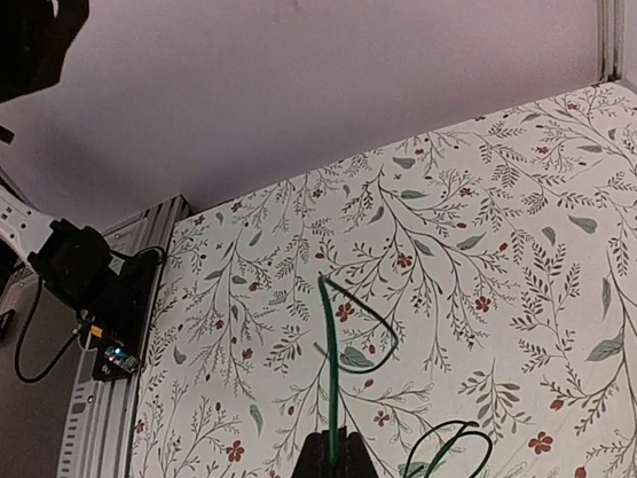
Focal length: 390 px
1. Along the camera's optical axis, how much farther is point 387,428 than point 55,53?
14.5 centimetres.
2. depth from camera for point 57,459
35.8 centimetres.
3. distance camera point 256,210
51.4 centimetres.
4. What is the distance between the camera and point 344,26?
44.4 centimetres.
5. Estimate the real-world distance between point 256,210 and point 57,459.
42.4 centimetres.
6. Tell me the distance from the viewpoint to point 503,55.
46.8 centimetres.
7. quick q: point 213,28 under 30 centimetres from the cam? Write 1 for yes and 0 for no.
0
8. how far point 344,26 from point 387,428
44.8 centimetres.
